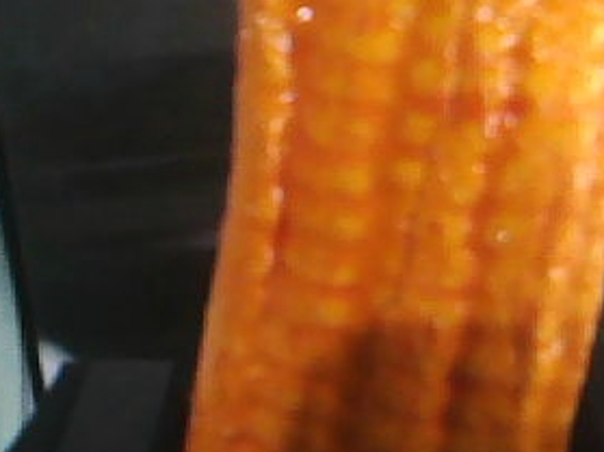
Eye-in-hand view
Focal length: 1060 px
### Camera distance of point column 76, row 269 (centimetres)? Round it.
The camera is 14 centimetres from point column 76, row 269.

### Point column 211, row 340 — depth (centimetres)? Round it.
That's 11 centimetres.

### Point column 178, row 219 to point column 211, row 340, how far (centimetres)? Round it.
Looks like 3 centimetres.

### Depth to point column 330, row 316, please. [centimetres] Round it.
Roughly 10 centimetres.

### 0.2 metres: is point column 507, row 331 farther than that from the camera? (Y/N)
N

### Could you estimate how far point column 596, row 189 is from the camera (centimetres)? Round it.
Maybe 10 centimetres.

